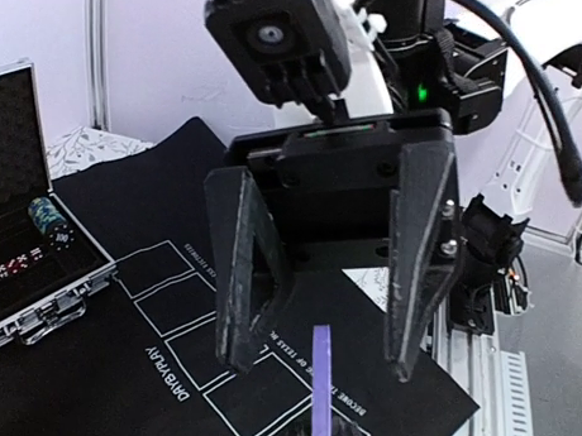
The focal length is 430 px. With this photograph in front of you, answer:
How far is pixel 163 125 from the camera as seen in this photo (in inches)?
33.69

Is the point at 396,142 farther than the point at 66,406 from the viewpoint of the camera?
No

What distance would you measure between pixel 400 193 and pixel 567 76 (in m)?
0.397

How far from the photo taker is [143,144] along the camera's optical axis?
0.799 metres

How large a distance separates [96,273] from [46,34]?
47.6 cm

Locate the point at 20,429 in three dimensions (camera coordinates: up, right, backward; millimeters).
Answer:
(-208, -273, -338)

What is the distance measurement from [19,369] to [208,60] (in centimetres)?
59.3

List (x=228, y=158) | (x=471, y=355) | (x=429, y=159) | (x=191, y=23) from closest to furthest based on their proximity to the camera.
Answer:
(x=429, y=159) → (x=228, y=158) → (x=471, y=355) → (x=191, y=23)

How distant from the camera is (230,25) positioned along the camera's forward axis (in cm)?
12.5

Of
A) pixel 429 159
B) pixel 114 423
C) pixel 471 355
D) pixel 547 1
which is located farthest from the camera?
pixel 471 355

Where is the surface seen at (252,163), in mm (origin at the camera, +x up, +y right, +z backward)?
(23, -17, -183)

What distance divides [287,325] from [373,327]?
0.105 metres

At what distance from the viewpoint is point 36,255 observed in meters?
0.499

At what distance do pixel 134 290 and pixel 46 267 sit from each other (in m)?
0.125

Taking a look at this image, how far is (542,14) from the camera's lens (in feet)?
0.943

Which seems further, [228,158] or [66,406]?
[66,406]

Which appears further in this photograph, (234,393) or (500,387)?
(500,387)

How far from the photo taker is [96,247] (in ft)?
1.673

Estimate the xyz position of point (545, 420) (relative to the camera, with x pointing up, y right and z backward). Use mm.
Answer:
(-248, 306, -420)

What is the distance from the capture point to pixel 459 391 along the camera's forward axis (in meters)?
0.433

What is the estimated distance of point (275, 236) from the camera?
0.608 feet

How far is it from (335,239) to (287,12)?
105 mm

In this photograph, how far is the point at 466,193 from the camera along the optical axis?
0.754 meters
